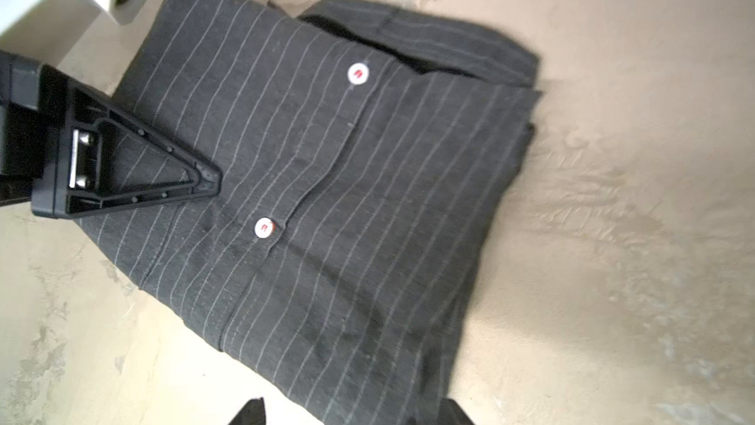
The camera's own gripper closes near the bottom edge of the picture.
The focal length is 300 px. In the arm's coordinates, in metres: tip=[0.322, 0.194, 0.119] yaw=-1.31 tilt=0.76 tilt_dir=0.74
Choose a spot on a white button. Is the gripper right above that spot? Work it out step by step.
White button: pixel (357, 75)
Spot straight below the gripper: (405, 372)
Gap right in the picture ≈ -0.017 m
Gap up in the picture ≈ 0.166 m
Picture right, in the arm's axes = (cos(yaw), sin(yaw)) = (cos(-1.31), sin(-1.31)) = (0.258, -0.966)
Picture up, in the arm's axes = (-sin(yaw), cos(yaw)) = (0.966, 0.258)
Move = gap right · picture right + gap up · picture up = -0.017 · (0.258, -0.966) + 0.166 · (0.966, 0.258) = (0.156, 0.059) m
New position = tip + move = (0.322, 0.194) + (0.156, 0.059) = (0.478, 0.253) m
Distance to move = √(0.156² + 0.059²) = 0.167 m
Lined up (within 0.02 m)? 0.167 ≥ 0.02, so no
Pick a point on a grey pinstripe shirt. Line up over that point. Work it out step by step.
Grey pinstripe shirt: pixel (377, 166)
Spot straight below the gripper: (405, 372)
Gap right in the picture ≈ -0.011 m
Gap up in the picture ≈ 0.116 m
Picture right, in the arm's axes = (cos(yaw), sin(yaw)) = (cos(-1.31), sin(-1.31)) = (0.258, -0.966)
Picture up, in the arm's axes = (-sin(yaw), cos(yaw)) = (0.966, 0.258)
Move = gap right · picture right + gap up · picture up = -0.011 · (0.258, -0.966) + 0.116 · (0.966, 0.258) = (0.109, 0.041) m
New position = tip + move = (0.322, 0.194) + (0.109, 0.041) = (0.431, 0.235) m
Distance to move = √(0.109² + 0.041²) = 0.116 m
Lined up before the move (within 0.02 m)? 0.116 ≥ 0.02, so no
